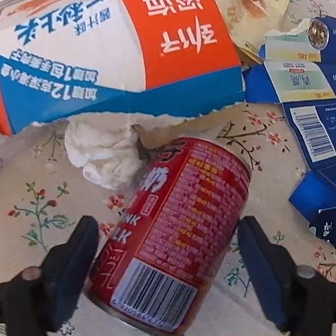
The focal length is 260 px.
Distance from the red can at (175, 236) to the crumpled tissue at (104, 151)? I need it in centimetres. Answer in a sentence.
It comes to 6 cm.
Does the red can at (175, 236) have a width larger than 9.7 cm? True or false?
false
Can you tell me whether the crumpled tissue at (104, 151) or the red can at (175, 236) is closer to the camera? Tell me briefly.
The red can, by the look of it.
